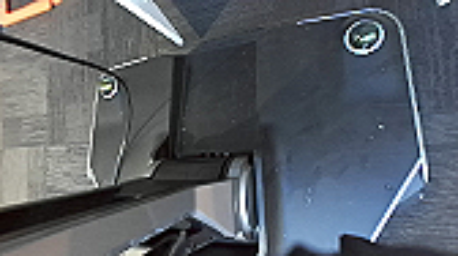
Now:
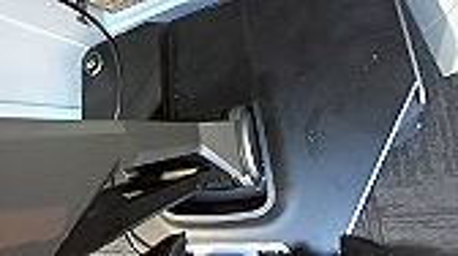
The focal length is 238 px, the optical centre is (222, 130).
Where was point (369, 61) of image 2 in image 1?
[375, 130]
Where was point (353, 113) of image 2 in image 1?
[353, 179]
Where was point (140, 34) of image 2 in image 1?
[155, 64]
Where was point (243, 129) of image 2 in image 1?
[241, 185]
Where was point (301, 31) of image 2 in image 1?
[310, 88]
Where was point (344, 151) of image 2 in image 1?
[341, 217]
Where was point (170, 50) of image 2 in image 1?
[183, 84]
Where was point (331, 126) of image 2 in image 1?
[330, 189]
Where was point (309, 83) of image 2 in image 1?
[313, 142]
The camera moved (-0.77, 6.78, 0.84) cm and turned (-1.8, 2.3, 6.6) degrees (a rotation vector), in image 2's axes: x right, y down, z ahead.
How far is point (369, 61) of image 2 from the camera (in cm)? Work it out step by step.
Same point in image 1: (375, 130)
Lens distortion: small
Without the rotation = (375, 130) rotated by (1.8, -2.3, -6.6) degrees = (361, 106)
Disparity in y = 106 - 61 = 45 px
Pixels from centre = 106 - 130 = -24 px
Depth = (focal length × move down - pixels from centre × move ahead) / disparity = (238 × 6.78 - (-24) × 0.84) / 45 = (1613.64 - (-20.16)) / 45 = 1633.8 / 45 = 36.3 cm
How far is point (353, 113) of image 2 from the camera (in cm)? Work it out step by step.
Same point in image 1: (353, 179)
Lens distortion: small
Without the rotation = (353, 179) rotated by (1.8, -2.3, -6.6) degrees = (344, 156)
Disparity in y = 156 - 113 = 43 px
Pixels from centre = 156 - 130 = 26 px
Depth = (focal length × move down - pixels from centre × move ahead) / disparity = (238 × 6.78 - 26 × 0.84) / 43 = (1613.64 - 21.84) / 43 = 1591.8 / 43 = 37.0 cm
